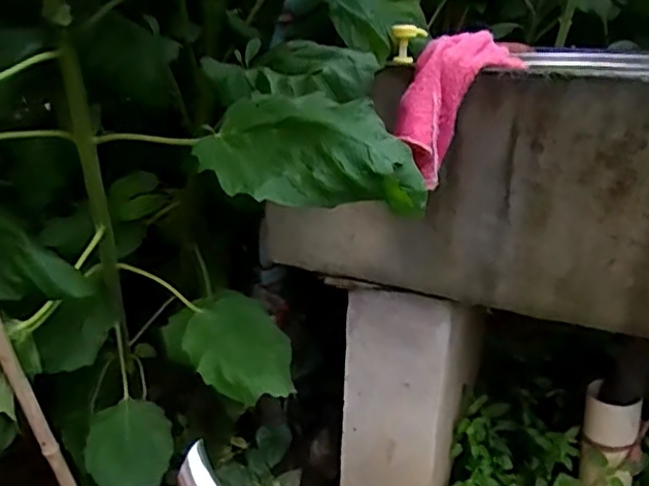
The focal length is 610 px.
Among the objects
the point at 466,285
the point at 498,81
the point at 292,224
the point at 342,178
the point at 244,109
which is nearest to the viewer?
the point at 342,178

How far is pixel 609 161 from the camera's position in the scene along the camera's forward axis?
0.567 m

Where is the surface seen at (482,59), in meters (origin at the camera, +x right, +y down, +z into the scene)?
(0.157, -0.183, 0.602)

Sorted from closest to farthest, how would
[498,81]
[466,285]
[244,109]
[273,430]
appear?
[244,109]
[498,81]
[466,285]
[273,430]

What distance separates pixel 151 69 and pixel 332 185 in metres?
0.292

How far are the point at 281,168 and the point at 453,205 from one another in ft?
0.786

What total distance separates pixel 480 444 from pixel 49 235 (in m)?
0.678

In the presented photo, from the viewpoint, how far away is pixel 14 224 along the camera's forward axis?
0.629 m

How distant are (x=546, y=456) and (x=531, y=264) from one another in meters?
0.422

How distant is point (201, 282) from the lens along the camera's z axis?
1.024 m

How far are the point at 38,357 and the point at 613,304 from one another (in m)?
0.606

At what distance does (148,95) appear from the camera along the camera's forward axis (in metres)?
0.702

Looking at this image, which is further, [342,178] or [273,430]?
[273,430]

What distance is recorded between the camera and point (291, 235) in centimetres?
77.3

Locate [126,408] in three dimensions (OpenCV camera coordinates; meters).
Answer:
(-0.260, 0.217, 0.795)

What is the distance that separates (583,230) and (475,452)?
0.469 meters

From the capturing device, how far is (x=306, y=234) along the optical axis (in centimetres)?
75.0

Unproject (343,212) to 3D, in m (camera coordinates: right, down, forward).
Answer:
(0.021, -0.034, 0.682)

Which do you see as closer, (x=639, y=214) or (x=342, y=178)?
(x=342, y=178)

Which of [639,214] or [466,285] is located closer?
[639,214]

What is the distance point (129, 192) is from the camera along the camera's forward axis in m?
0.863

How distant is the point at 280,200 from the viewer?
47.4 cm

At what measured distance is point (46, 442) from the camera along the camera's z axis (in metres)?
0.654
